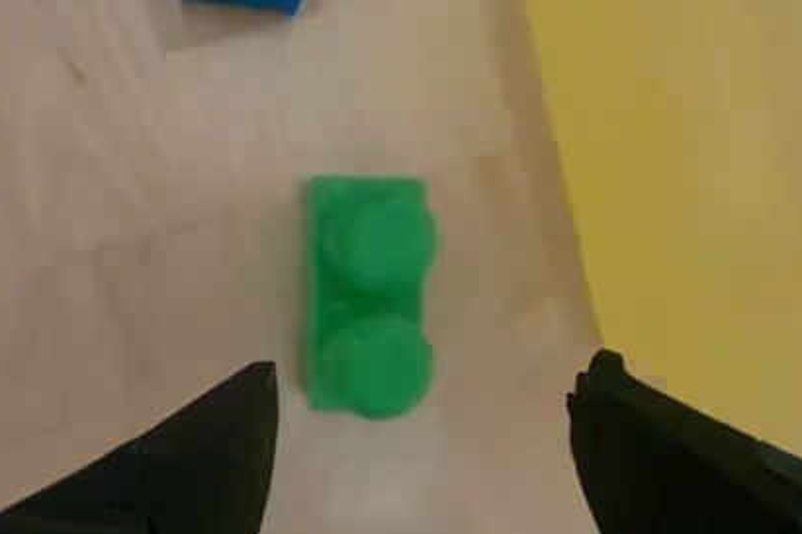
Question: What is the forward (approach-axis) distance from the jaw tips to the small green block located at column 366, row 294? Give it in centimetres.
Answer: 5.4 centimetres

